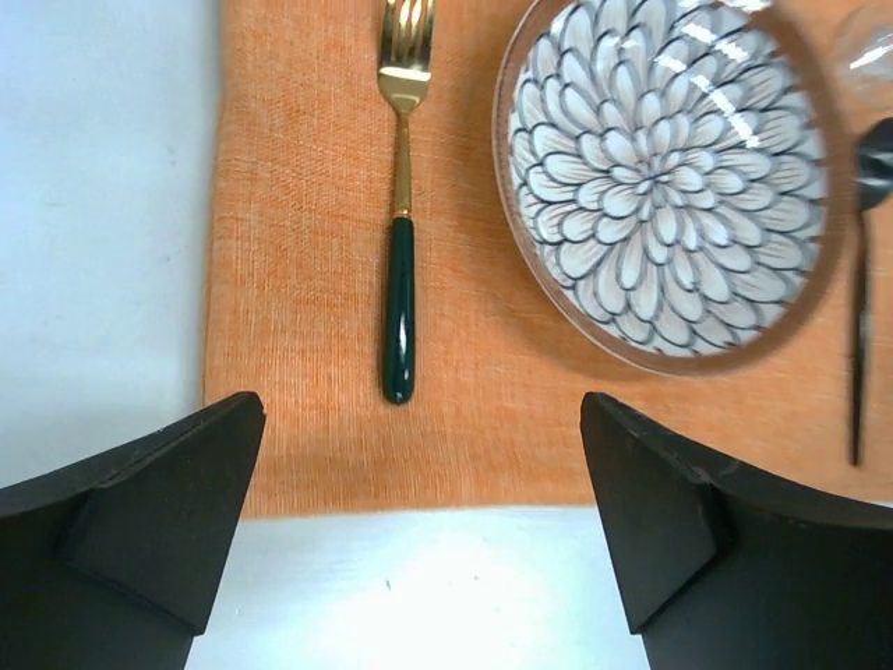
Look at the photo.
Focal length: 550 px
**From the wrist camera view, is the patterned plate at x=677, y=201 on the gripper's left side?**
no

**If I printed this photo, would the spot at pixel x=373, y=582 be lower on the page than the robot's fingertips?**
yes

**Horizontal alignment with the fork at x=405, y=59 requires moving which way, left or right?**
left

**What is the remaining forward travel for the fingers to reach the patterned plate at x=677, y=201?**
16 cm

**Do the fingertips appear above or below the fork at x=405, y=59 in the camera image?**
below

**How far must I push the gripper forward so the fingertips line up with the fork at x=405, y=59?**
17 cm

